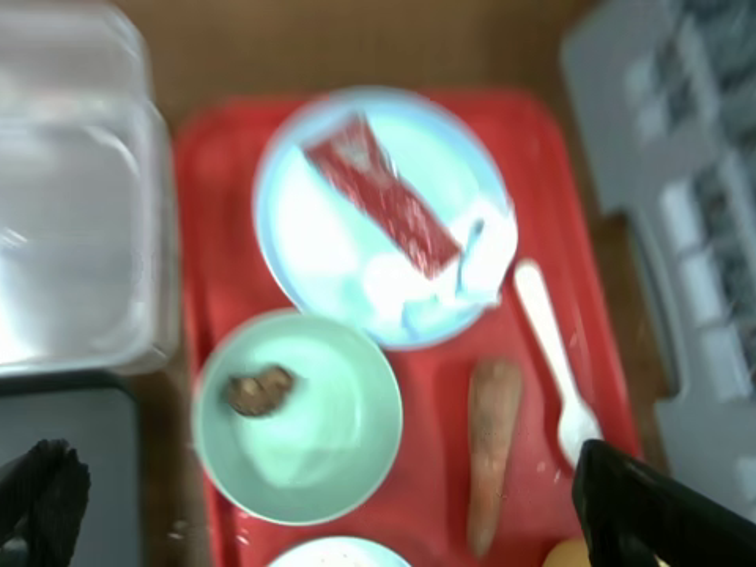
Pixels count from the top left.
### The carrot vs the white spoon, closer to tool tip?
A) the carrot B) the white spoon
A

